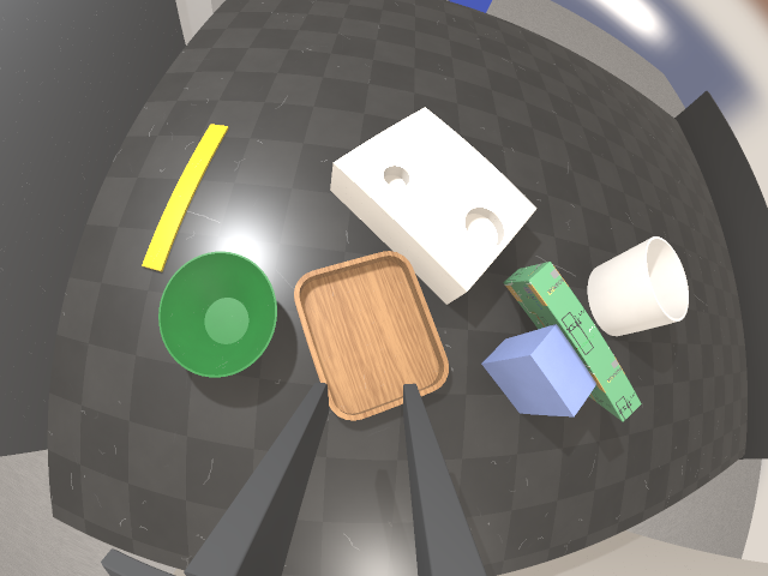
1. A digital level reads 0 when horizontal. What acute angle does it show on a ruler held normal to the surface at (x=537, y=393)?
0°
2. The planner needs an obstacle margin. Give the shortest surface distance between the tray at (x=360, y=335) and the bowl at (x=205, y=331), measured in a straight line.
22 mm
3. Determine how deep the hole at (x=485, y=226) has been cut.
12 mm
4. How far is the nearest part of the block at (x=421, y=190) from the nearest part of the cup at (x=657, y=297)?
115 mm
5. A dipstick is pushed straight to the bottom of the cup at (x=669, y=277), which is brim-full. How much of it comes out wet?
87 mm
